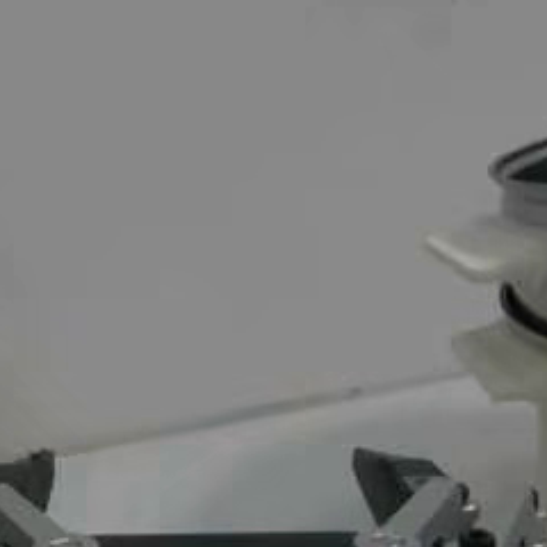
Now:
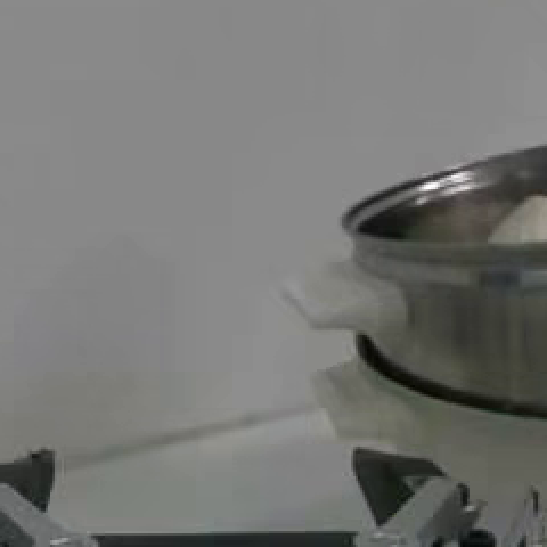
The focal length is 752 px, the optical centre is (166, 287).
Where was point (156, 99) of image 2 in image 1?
[269, 56]
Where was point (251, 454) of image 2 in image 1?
[361, 427]
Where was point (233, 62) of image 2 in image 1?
[351, 17]
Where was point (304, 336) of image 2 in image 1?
[416, 306]
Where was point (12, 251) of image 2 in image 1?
[118, 214]
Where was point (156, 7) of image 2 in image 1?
out of view
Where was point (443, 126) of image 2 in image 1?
out of view
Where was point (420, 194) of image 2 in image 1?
out of view
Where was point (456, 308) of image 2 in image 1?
out of view
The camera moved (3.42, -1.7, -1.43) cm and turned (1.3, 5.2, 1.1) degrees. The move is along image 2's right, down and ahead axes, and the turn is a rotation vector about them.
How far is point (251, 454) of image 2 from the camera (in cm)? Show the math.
In image 1: (361, 427)
Lens distortion: small
Without the rotation = (361, 427) rotated by (-1.3, -5.2, -1.1) degrees = (293, 439)
Shift in x = 293 - 251 = 42 px
Pixels from centre = 293 - 166 = 127 px
Depth = (focal length · move right - pixels from centre · move ahead) / shift = (752 · 3.42 - 127 · (-1.43)) / 42 = (2571.84 - (-181.61)) / 42 = 2753.45 / 42 = 65.6 cm
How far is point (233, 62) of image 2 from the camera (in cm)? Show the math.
In image 1: (351, 17)
Lens distortion: small
Without the rotation = (351, 17) rotated by (-1.3, -5.2, -1.1) degrees = (274, 38)
Shift in x = 274 - 233 = 41 px
Pixels from centre = 274 - 166 = 108 px
Depth = (focal length · move right - pixels from centre · move ahead) / shift = (752 · 3.42 - 108 · (-1.43)) / 41 = (2571.84 - (-154.44)) / 41 = 2726.28 / 41 = 66.5 cm
